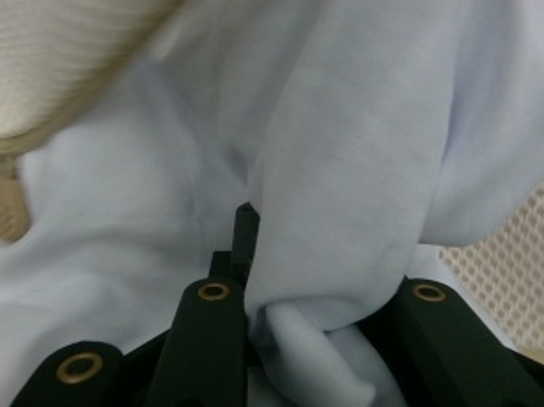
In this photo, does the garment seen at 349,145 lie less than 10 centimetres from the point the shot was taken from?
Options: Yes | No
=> Yes
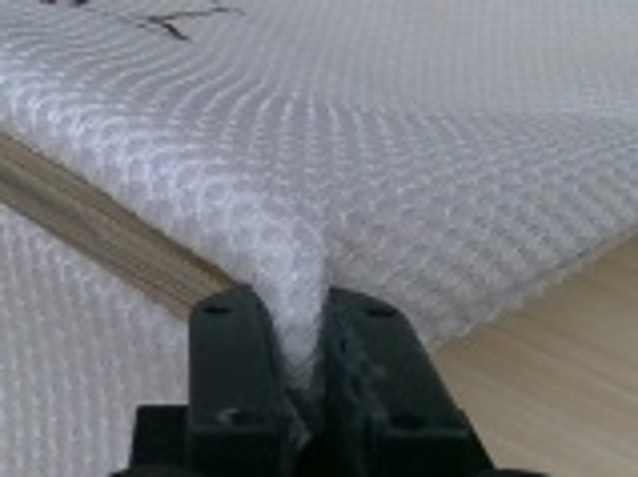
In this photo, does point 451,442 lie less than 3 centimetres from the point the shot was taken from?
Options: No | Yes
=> No
